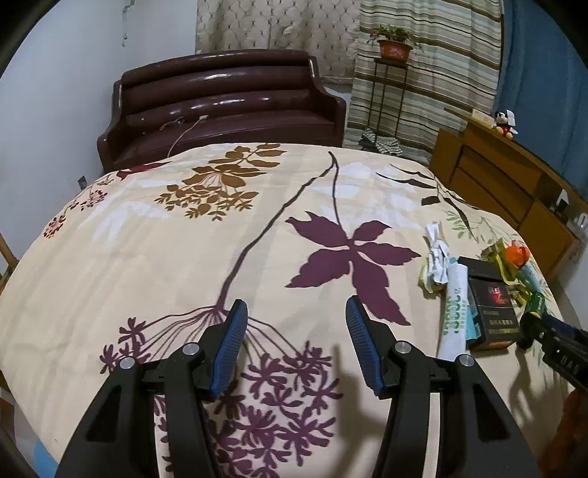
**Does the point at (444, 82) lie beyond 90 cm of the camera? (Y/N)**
Y

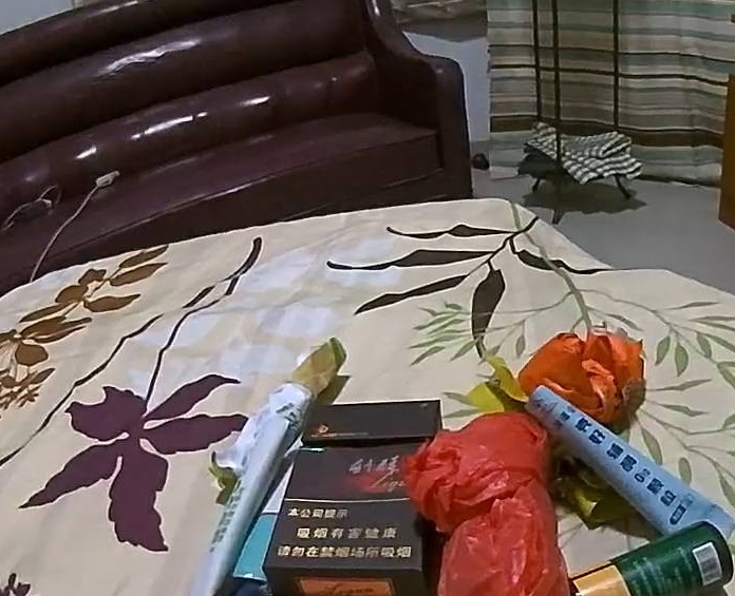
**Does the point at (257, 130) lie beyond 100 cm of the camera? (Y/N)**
Y

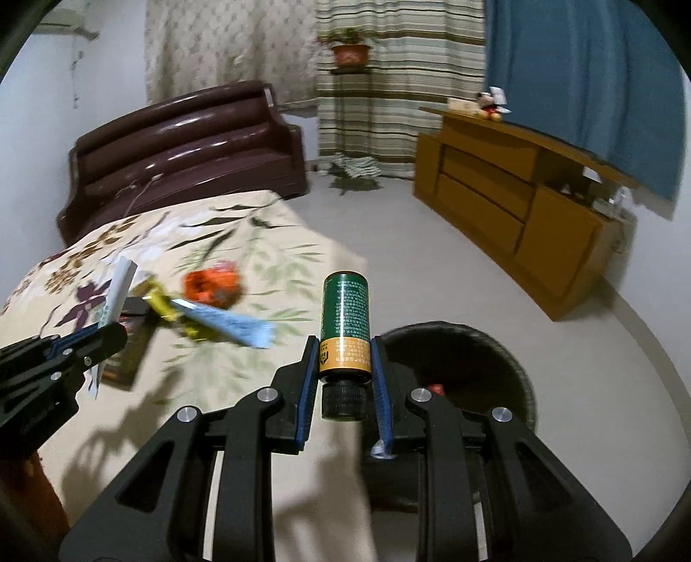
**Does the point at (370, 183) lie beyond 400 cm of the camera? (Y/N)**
N

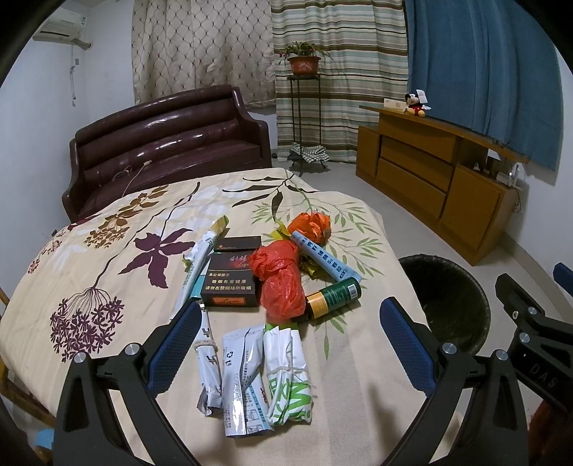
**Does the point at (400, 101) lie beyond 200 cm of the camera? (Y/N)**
N

